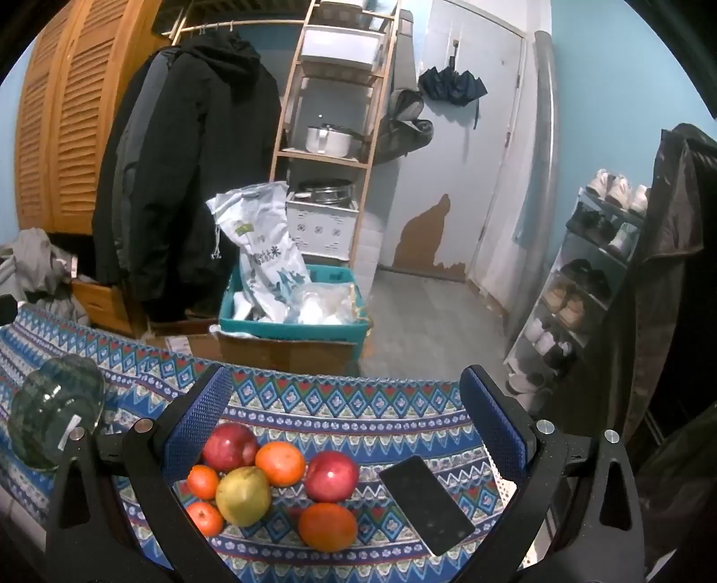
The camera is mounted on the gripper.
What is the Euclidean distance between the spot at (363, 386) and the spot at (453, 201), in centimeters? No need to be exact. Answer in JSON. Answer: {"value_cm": 152}
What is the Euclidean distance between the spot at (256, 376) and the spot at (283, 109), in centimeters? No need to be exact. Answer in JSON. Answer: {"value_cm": 72}
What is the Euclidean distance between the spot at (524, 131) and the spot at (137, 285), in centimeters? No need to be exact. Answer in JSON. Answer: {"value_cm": 204}
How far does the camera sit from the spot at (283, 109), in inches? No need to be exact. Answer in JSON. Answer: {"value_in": 27}
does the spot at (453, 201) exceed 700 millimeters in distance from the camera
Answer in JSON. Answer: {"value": true}
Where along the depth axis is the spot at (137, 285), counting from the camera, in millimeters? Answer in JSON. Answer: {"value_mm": 574}
